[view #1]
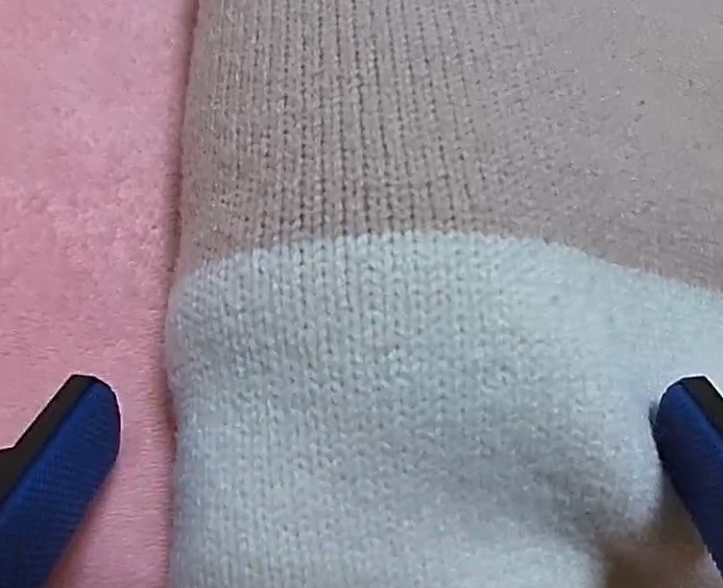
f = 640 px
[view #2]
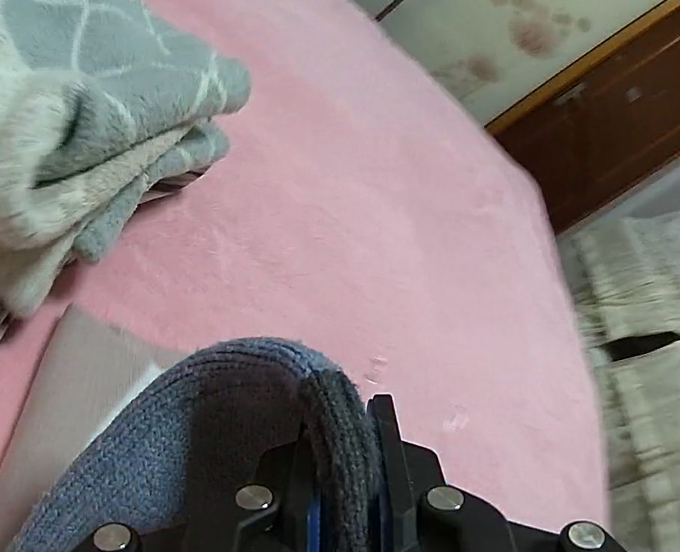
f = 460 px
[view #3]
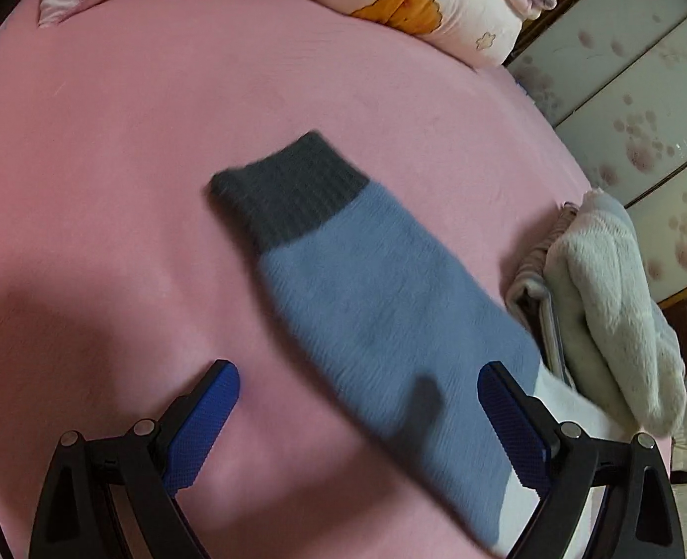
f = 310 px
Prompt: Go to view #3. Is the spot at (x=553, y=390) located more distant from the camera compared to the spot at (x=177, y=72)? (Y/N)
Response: Y

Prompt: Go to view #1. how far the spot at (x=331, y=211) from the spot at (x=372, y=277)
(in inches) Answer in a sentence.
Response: The distance from the spot at (x=331, y=211) to the spot at (x=372, y=277) is 0.5 inches.

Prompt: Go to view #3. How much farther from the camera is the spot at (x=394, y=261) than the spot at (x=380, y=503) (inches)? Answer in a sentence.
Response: Along the optical axis, the spot at (x=394, y=261) lies beyond the spot at (x=380, y=503) by 2.0 inches.

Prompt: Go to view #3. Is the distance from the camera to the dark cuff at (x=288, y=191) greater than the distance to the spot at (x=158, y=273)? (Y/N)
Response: Y

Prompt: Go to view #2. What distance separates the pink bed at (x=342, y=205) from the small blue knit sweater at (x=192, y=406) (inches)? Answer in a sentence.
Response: A string stretched from the pink bed at (x=342, y=205) to the small blue knit sweater at (x=192, y=406) would measure 15.7 inches.

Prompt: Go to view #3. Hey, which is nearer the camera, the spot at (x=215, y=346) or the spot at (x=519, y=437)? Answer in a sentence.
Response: Comparing the spot at (x=215, y=346) and the spot at (x=519, y=437), the smaller distance from the camera belongs to the spot at (x=519, y=437).

